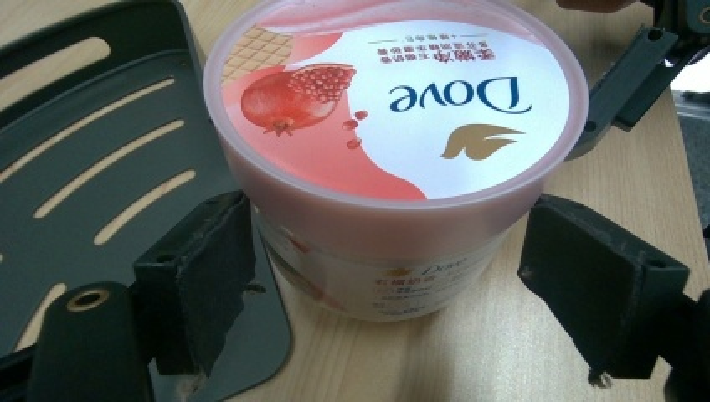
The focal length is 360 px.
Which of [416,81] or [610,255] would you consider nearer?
[610,255]

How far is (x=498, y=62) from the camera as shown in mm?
85

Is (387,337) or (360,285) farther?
(387,337)

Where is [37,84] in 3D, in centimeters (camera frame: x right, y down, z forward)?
(-20.4, -7.5, 23.2)

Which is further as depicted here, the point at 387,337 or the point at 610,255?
the point at 387,337

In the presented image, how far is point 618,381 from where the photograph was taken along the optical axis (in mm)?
123

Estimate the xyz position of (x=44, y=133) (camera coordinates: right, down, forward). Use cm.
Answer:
(-18.3, -4.0, 21.2)

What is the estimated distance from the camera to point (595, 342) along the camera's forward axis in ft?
0.222

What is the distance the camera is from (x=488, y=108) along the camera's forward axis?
0.077 metres

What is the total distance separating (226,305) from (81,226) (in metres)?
0.143

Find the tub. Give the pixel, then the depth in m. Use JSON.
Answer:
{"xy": [394, 126], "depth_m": 0.074}

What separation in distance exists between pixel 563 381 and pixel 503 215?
10.0 cm

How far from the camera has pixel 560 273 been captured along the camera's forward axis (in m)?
0.074

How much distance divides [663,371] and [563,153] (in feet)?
0.350

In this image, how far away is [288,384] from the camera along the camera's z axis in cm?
13.7

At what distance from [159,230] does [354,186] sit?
145 mm

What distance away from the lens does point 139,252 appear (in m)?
0.169

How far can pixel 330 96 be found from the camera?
0.259 ft
